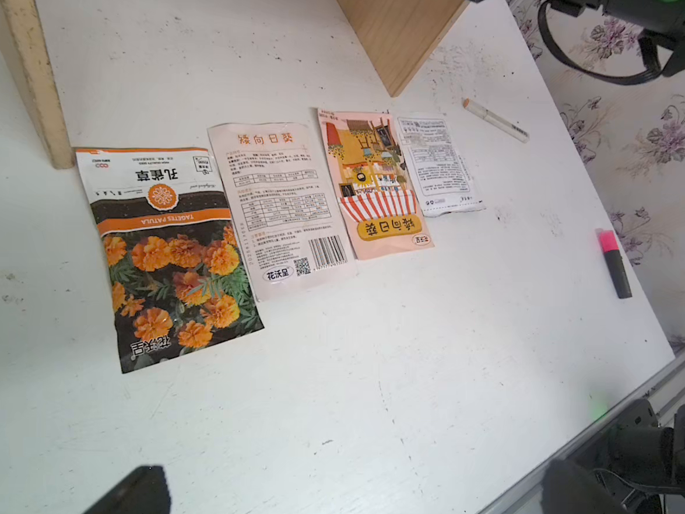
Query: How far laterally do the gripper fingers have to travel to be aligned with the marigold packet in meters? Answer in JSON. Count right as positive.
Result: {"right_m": -0.153}
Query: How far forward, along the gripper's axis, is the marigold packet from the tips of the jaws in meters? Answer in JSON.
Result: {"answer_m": 0.234}
